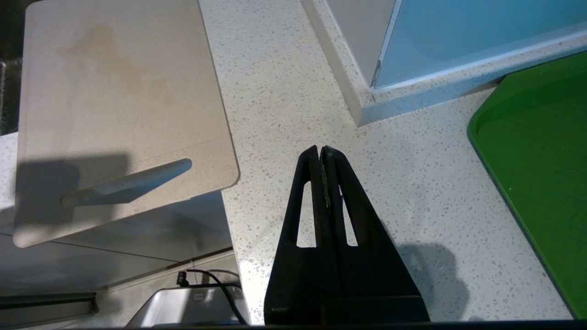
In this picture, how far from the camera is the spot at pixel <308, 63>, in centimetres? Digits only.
37
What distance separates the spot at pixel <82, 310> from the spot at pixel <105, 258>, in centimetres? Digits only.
51
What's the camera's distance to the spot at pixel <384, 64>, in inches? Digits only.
11
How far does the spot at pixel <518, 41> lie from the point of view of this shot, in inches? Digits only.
12
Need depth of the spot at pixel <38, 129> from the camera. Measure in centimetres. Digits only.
36
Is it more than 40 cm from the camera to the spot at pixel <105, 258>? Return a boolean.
true
